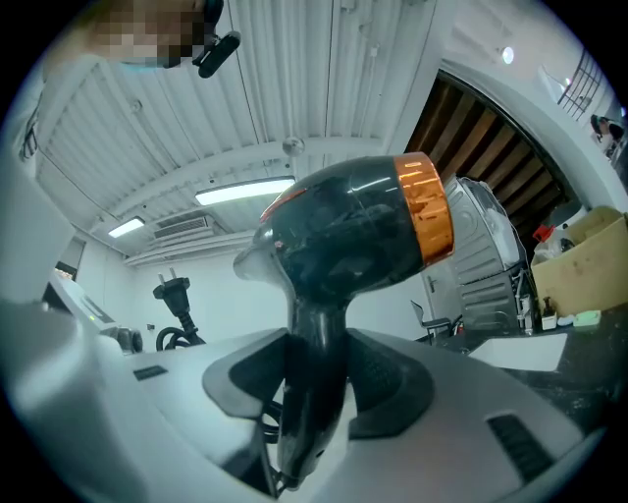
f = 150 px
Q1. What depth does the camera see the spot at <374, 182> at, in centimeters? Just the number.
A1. 6.8

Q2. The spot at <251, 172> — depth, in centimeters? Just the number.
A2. 161.9

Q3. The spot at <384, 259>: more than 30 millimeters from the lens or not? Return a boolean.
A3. True

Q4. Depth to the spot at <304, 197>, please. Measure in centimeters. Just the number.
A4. 7.8

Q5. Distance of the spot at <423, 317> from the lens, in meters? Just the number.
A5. 2.245

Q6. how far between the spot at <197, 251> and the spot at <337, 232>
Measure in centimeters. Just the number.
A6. 344.2

